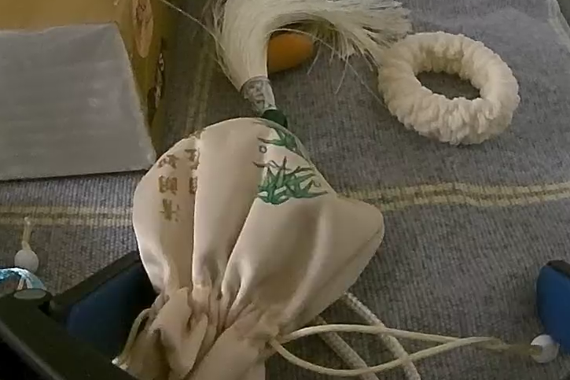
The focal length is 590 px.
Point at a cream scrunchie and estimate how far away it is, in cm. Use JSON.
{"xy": [455, 121], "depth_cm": 17.6}
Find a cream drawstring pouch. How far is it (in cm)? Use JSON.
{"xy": [250, 241], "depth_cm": 12.4}
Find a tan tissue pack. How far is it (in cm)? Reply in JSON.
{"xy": [18, 53], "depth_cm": 13.8}
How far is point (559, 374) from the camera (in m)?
0.134
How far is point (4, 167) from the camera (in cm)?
16.6
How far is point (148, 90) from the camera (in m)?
0.168
